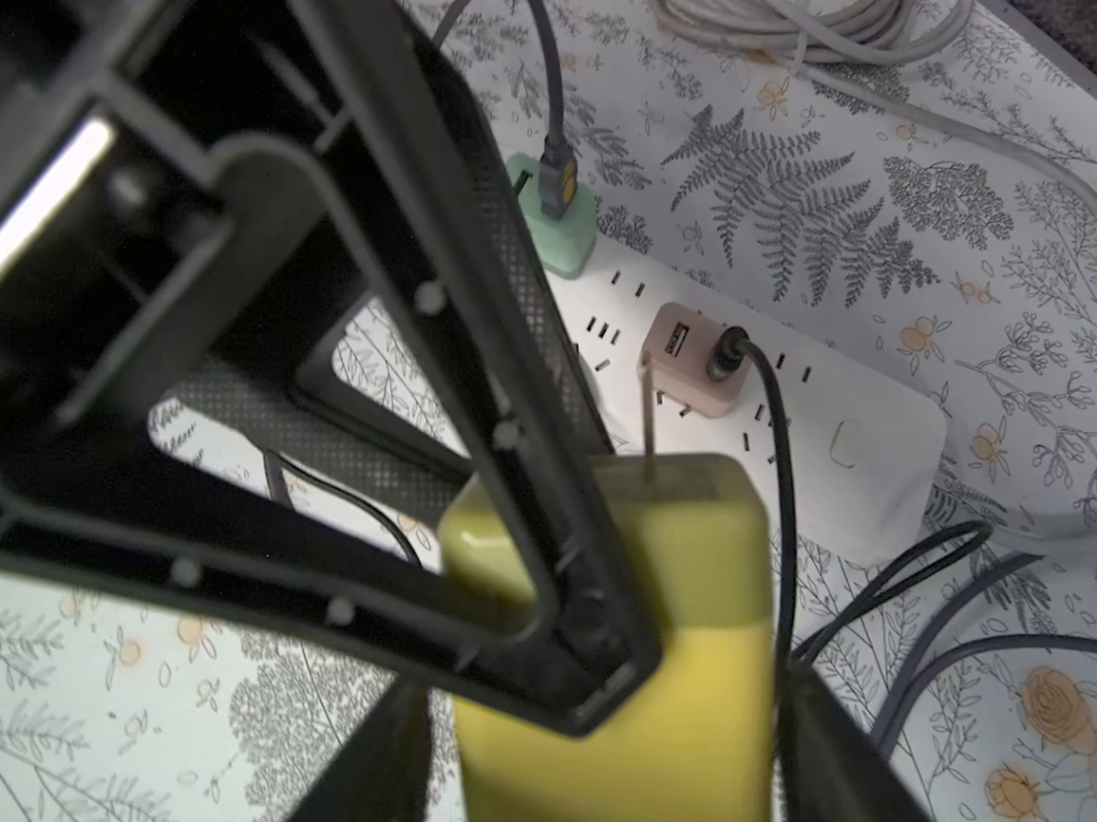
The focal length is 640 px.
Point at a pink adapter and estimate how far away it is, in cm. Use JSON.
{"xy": [691, 366], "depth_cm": 24.1}
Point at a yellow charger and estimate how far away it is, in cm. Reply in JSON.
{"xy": [684, 553], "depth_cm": 7.8}
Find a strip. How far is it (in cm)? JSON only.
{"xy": [849, 406], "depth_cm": 28.5}
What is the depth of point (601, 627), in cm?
7.5
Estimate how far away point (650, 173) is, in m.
0.357
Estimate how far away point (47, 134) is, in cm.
4.9
